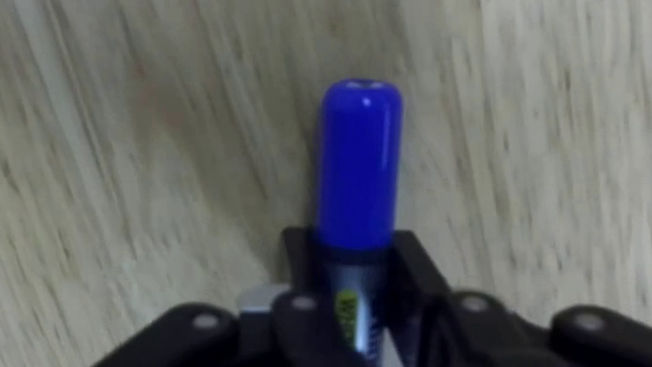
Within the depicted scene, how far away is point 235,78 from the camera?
16.2 cm

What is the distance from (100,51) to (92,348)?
80 mm

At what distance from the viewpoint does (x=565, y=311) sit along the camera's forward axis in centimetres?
13.2

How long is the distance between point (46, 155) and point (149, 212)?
0.095 feet

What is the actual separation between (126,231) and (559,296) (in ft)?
0.377

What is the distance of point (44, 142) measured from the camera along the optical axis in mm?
161

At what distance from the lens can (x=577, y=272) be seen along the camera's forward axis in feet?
0.622

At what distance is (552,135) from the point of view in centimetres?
17.7

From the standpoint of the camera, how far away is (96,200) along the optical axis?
0.547ft

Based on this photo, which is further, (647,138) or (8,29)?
(647,138)

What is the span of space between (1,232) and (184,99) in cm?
5.9

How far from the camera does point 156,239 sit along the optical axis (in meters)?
0.172

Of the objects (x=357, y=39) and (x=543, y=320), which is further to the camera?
(x=543, y=320)

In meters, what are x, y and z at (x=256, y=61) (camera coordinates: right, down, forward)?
(-0.017, -0.029, 0.162)

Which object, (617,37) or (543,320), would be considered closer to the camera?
(617,37)

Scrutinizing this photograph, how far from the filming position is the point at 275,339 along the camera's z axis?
0.118 metres

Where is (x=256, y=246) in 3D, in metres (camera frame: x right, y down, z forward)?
(-0.018, 0.016, 0.176)

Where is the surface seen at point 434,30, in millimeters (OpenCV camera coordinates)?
(25, -35, 165)

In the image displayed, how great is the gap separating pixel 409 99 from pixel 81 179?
82 millimetres

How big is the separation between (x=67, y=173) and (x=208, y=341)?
0.242 ft

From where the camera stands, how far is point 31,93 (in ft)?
0.514
